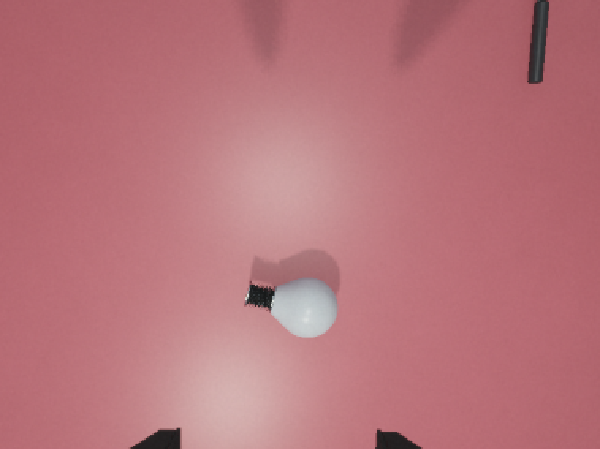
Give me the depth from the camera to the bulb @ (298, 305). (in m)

0.258

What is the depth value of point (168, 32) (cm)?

26.7

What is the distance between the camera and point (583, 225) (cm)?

28.8

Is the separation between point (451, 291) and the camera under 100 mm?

No.

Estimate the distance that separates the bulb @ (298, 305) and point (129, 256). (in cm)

9.5

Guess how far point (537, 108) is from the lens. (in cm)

27.8

